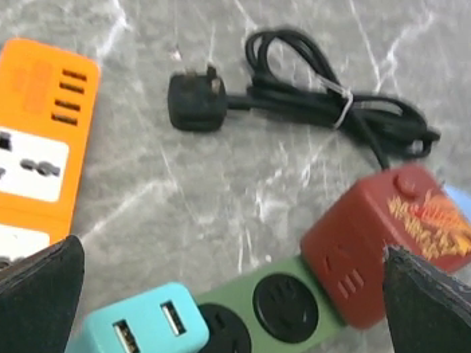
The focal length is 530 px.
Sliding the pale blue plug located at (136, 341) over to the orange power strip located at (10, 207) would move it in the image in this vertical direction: up.
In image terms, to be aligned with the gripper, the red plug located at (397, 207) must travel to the left.
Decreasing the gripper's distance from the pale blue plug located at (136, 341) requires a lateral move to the left.
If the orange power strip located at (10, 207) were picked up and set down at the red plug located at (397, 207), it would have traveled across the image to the right.
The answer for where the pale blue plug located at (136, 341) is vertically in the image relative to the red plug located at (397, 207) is down.
